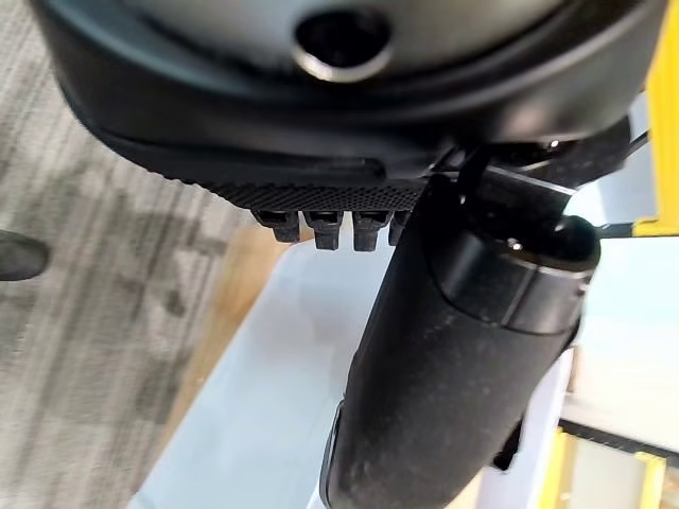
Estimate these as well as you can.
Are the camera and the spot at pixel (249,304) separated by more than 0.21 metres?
yes
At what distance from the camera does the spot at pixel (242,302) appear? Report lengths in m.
0.466
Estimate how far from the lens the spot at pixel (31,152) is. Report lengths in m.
0.405
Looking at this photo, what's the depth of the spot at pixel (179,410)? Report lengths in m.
0.544
